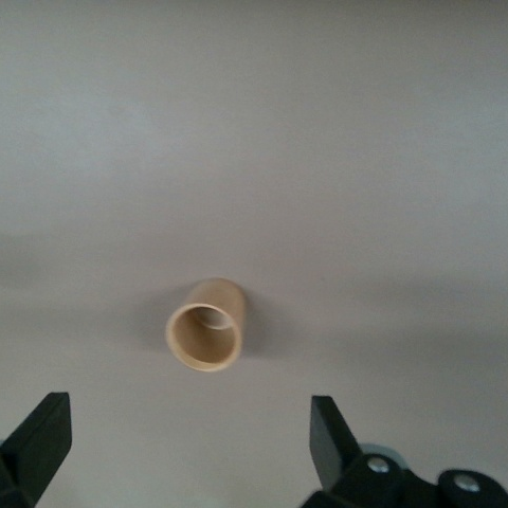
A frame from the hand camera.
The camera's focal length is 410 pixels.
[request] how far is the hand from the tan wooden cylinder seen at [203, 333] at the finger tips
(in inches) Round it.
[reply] 15 in
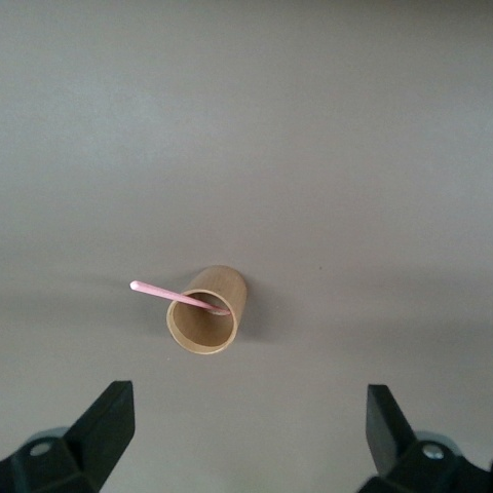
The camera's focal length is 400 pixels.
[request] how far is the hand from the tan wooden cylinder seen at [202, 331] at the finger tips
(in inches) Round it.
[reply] 14 in
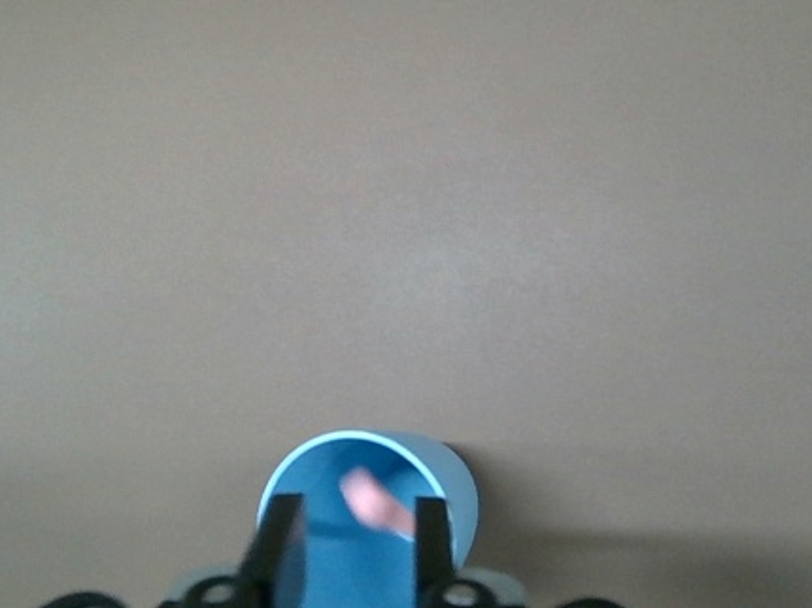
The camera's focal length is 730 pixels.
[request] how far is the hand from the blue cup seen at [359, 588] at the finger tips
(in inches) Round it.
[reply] 5 in
